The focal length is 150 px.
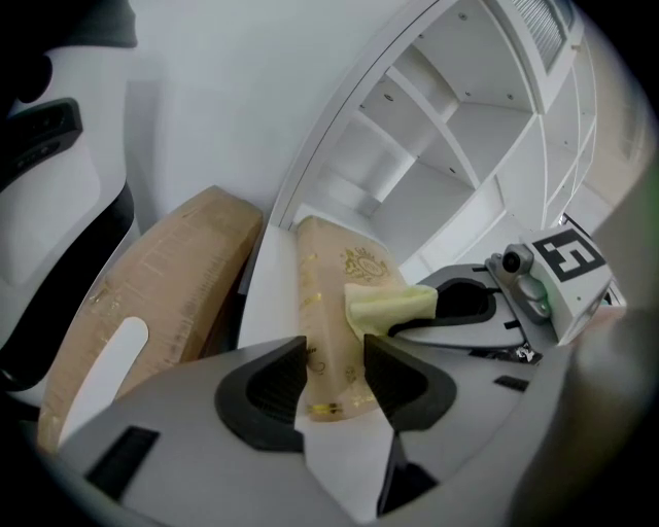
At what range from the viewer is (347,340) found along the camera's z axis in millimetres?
108

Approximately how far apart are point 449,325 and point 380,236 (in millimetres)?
357

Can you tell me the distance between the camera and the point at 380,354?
7.4 cm

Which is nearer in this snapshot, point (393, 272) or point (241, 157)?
point (393, 272)

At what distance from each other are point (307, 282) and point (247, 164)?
0.405 m

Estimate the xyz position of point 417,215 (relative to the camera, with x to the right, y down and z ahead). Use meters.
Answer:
(0.200, -0.109, 0.331)

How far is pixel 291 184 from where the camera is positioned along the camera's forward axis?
0.613 feet

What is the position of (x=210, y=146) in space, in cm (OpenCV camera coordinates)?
(-32.6, -31.0, 29.4)

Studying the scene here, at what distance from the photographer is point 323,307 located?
120 millimetres

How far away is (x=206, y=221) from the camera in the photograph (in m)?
0.249

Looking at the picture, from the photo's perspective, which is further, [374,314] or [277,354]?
[374,314]

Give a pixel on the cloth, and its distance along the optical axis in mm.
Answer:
(386, 307), 99 mm

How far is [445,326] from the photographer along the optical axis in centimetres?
9.6

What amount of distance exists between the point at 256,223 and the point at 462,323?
0.412m

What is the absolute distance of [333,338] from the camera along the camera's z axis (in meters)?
0.104

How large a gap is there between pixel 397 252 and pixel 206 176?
57.0 centimetres

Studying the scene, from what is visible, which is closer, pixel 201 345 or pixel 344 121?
pixel 344 121

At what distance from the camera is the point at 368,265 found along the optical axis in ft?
0.651
